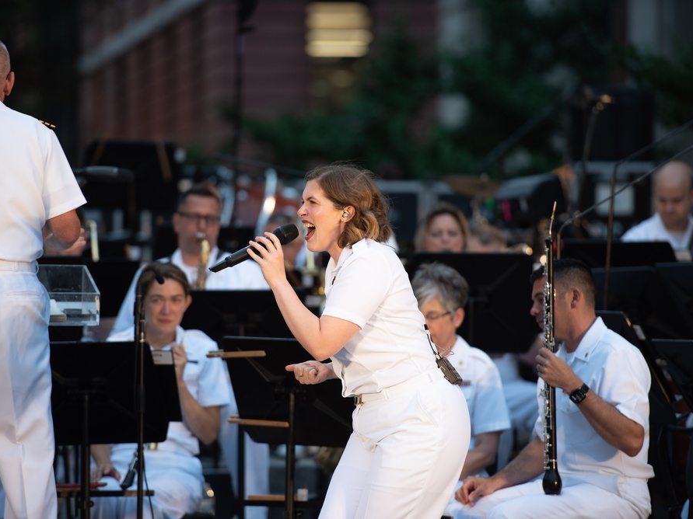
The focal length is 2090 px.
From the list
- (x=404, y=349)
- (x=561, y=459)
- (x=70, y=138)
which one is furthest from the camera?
(x=70, y=138)

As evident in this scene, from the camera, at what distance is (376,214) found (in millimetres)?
8712

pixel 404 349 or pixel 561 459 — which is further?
pixel 561 459

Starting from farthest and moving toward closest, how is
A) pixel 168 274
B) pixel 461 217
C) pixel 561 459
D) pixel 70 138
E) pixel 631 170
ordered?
pixel 70 138 → pixel 631 170 → pixel 461 217 → pixel 168 274 → pixel 561 459

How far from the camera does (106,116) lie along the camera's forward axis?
238ft

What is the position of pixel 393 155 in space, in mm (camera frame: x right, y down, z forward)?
(769, -1725, 34379)

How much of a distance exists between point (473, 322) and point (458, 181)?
20.5ft

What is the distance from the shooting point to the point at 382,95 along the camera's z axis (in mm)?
35222

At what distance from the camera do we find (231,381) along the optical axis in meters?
11.4

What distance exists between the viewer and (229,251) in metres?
16.6

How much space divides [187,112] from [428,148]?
2203 centimetres

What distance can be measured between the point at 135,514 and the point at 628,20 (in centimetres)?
2154

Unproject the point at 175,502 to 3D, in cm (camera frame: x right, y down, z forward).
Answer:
(-100, 143, 1224)

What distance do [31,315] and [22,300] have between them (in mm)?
116

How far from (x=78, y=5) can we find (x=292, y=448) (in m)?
33.2

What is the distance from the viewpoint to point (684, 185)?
16716 mm

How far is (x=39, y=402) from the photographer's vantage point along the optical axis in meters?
9.52

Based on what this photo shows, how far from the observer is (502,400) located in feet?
41.1

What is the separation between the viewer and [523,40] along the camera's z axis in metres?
31.4

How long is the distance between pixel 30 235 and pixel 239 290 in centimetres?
456

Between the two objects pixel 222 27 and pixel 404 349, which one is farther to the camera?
pixel 222 27

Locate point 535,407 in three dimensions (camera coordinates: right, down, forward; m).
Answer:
(1.44, 1.13, 15.87)

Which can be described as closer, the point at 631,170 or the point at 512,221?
the point at 512,221
